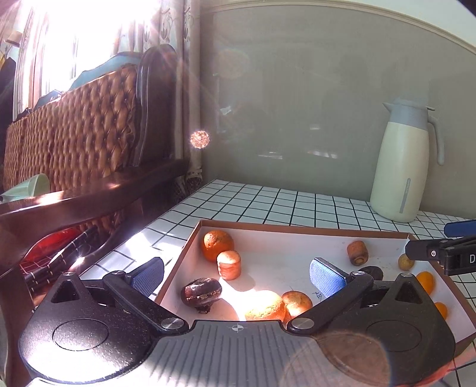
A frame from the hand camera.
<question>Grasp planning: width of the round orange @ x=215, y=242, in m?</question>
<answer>Approx. 0.041 metres</answer>
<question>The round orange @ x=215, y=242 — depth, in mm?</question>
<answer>Approx. 276 millimetres</answer>
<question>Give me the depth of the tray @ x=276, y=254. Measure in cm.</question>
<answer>Approx. 30.6 centimetres</answer>
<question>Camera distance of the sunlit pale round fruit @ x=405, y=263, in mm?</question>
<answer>Approx. 252 millimetres</answer>
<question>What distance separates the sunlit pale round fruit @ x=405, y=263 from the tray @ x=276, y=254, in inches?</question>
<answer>Approx. 7.9 inches</answer>
